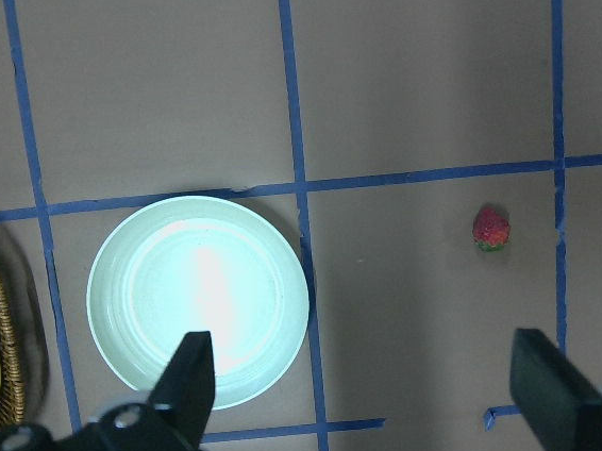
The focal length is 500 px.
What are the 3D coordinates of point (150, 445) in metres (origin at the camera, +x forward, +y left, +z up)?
(0.091, 0.027, -0.040)

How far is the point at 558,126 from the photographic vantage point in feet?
1.45

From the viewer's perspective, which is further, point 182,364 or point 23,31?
point 23,31

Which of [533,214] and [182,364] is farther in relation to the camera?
[533,214]

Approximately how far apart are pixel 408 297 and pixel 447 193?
104 mm

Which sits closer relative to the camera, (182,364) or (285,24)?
(182,364)

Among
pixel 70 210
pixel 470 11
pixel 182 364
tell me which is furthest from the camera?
pixel 70 210

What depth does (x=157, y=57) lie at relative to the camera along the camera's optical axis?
44.5 centimetres

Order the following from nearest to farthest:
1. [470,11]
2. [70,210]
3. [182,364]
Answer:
[182,364] → [470,11] → [70,210]

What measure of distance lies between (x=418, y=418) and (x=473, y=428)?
0.185 ft

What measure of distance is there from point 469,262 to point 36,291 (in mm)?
407

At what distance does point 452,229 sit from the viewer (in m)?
0.46

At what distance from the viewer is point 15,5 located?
44.3 centimetres

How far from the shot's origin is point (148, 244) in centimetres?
45.8

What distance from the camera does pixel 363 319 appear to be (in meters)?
0.47

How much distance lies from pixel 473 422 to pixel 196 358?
43.8 cm

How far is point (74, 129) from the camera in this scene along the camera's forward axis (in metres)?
0.46

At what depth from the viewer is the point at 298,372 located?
0.48 meters

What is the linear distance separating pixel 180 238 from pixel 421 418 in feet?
0.95

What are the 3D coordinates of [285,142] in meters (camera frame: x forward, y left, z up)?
(0.452, 0.014, 0.076)

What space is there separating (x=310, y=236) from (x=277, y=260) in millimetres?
38

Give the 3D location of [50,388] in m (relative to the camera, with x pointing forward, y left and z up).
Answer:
(0.490, 0.241, -0.157)

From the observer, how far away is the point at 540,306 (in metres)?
0.47
